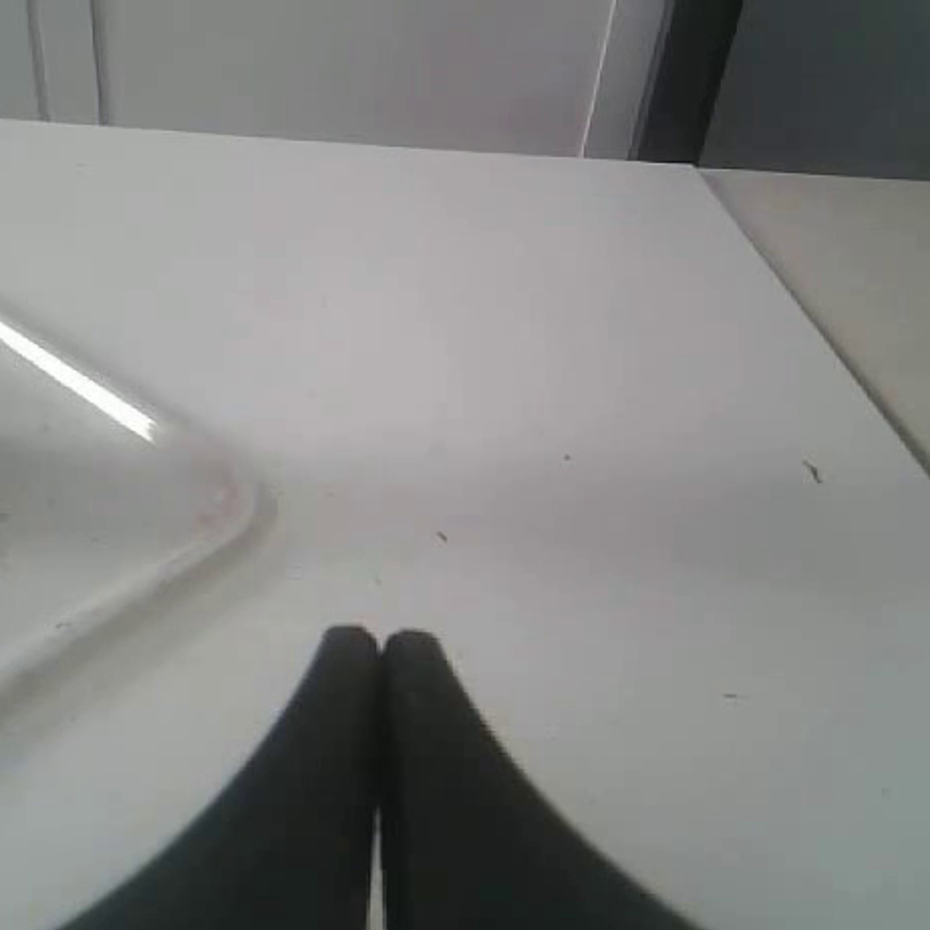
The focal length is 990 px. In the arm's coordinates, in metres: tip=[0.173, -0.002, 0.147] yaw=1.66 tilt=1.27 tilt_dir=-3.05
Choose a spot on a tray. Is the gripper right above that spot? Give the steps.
Tray: at (83, 592)
Going straight down, the gripper lands: below the image
Offset right in the image: about -0.093 m
Offset up in the image: about 0.159 m
Image right, in the arm's axes = (cos(yaw), sin(yaw)) = (cos(1.66), sin(1.66)) = (-0.089, 0.996)
Image up, in the arm's axes = (-sin(yaw), cos(yaw)) = (-0.996, -0.089)
Move = offset right * image right + offset up * image up = -0.093 * (-0.089, 0.996) + 0.159 * (-0.996, -0.089) = (-0.150, -0.107) m
New position = tip + move = (0.173, -0.002) + (-0.150, -0.107) = (0.023, -0.109) m
Length of the move = sqrt((-0.150)^2 + (-0.107)^2) = 0.184 m
Lined up (within 0.02 m)? 0.184 >= 0.02, so no
